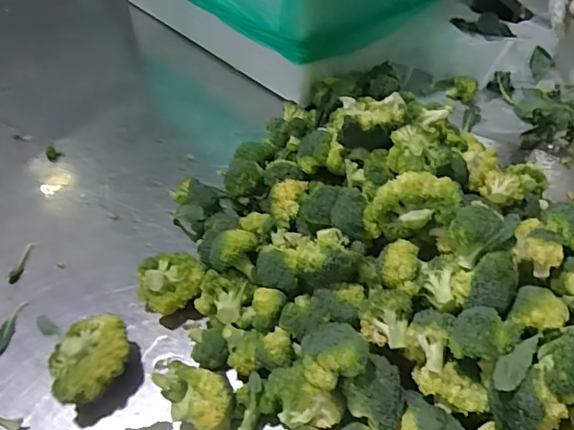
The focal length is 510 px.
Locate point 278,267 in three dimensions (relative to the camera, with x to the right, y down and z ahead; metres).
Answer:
(-0.008, 0.054, 0.518)

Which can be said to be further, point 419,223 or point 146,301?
point 146,301

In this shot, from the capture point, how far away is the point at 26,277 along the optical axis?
24.09 inches

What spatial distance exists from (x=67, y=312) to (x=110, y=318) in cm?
10.3

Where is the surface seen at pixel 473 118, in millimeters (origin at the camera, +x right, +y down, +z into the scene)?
(291, -151, 788)

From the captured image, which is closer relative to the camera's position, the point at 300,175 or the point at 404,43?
the point at 300,175

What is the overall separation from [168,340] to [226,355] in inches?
3.03

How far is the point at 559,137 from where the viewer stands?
0.764 m

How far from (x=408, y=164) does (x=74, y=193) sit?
1.377 ft

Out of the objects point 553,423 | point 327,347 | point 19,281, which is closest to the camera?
point 553,423

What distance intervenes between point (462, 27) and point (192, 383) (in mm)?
735

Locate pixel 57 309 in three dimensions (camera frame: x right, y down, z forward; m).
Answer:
(-0.266, 0.109, 0.586)

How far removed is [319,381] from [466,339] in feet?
0.413

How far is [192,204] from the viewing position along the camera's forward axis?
0.610m

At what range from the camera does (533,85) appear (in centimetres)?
85.3

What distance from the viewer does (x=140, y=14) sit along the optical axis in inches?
41.36

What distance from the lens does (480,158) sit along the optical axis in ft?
1.979

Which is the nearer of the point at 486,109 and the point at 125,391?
the point at 125,391

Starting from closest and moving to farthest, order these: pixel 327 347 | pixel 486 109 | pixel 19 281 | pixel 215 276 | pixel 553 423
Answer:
pixel 553 423, pixel 327 347, pixel 215 276, pixel 19 281, pixel 486 109

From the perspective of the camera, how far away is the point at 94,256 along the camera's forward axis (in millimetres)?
636

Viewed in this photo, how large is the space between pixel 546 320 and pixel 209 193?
1.317 feet

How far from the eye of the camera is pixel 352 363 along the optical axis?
1.377 feet

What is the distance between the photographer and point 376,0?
0.773 meters
